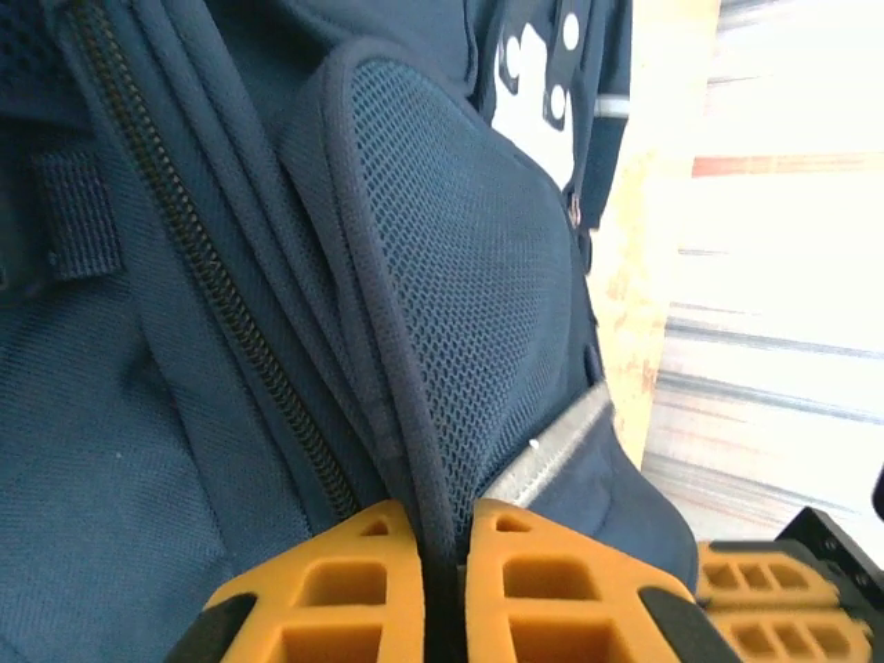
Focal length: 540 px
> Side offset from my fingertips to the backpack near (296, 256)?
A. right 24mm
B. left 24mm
B
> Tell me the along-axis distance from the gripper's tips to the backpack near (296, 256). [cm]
1.1cm
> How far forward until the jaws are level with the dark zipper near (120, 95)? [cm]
1.3cm
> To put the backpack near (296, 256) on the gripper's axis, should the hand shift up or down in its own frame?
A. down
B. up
B
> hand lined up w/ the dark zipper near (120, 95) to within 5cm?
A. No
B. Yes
A
